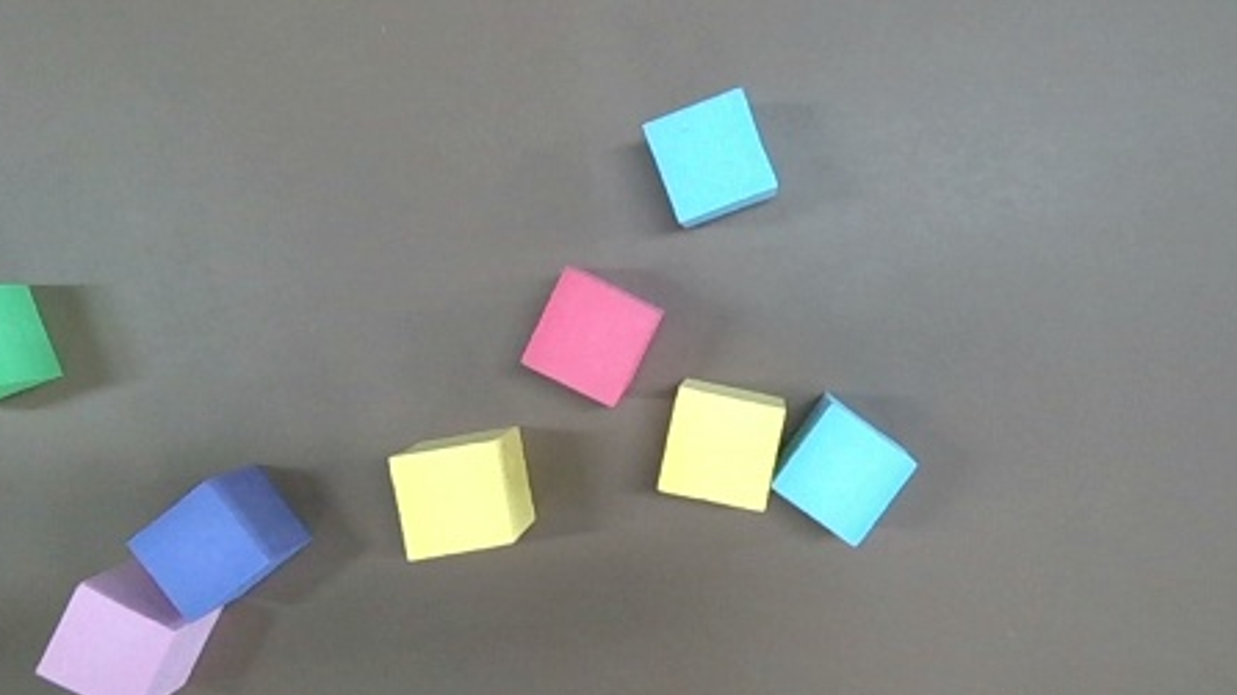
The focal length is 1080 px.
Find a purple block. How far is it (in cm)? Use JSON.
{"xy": [231, 533], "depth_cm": 60.2}
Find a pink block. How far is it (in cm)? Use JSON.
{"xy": [593, 333], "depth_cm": 60.1}
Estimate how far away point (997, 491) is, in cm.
65.9
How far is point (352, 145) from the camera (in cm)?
65.3
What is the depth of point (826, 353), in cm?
65.7
